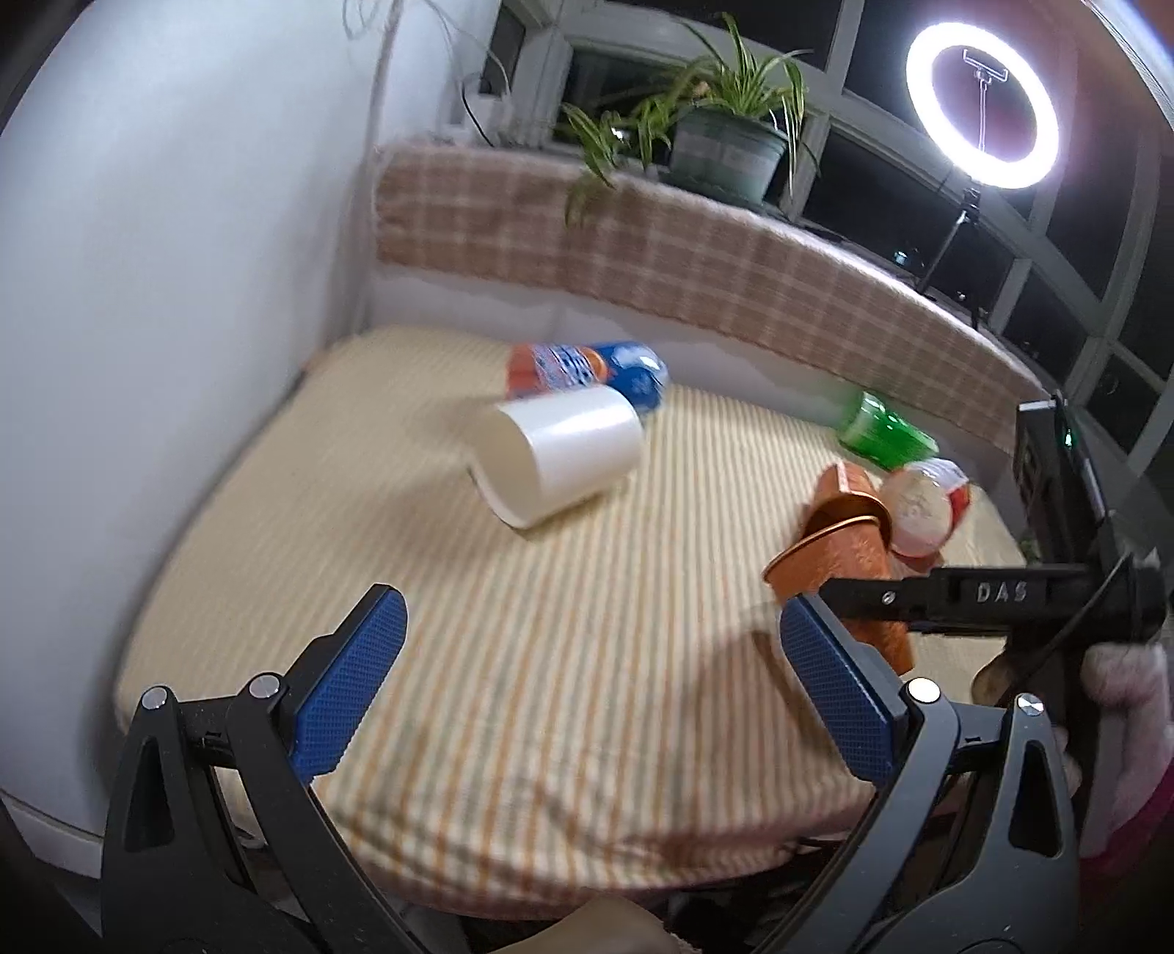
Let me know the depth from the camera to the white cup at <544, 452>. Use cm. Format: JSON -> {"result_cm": 24.3}
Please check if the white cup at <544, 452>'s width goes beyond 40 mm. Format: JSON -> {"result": true}
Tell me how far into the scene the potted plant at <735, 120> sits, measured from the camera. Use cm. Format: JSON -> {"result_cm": 38.5}
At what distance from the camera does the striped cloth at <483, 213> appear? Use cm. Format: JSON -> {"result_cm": 40.1}
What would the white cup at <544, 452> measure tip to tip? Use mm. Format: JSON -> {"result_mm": 114}
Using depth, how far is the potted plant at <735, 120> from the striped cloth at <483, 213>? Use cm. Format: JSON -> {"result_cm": 30.7}
